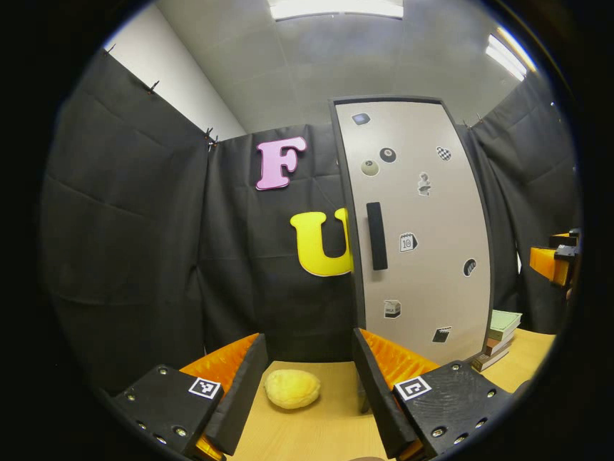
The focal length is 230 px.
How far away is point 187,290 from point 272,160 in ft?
2.913

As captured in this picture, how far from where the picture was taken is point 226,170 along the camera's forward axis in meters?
1.229

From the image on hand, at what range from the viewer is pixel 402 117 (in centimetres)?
54.5

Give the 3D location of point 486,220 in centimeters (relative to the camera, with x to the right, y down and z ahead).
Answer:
(49.5, -2.5, 47.9)

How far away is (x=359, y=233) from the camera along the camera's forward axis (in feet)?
1.667

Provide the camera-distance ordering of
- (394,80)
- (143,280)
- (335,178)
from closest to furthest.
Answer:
(143,280), (335,178), (394,80)

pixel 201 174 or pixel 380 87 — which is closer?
pixel 201 174

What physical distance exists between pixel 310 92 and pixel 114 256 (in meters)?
3.093

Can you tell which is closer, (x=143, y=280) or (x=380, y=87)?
(x=143, y=280)

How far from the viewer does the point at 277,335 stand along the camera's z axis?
927 millimetres

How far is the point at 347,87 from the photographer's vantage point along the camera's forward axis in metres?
2.423

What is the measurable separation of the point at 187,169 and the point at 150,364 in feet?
3.905

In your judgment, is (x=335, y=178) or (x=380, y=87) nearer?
(x=335, y=178)

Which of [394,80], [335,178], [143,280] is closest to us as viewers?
[143,280]

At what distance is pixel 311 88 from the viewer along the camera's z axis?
2510 millimetres

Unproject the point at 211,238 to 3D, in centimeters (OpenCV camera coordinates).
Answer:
(-49.5, 5.1, 110.0)

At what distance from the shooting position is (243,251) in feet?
3.404

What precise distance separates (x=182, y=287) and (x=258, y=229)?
500mm

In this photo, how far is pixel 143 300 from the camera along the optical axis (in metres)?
0.716

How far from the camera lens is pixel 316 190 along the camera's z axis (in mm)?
1049

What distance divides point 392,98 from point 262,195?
2.571ft

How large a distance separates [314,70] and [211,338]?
3.221 meters

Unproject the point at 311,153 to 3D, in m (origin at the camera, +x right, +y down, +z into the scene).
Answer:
(0.023, -0.466, 1.139)
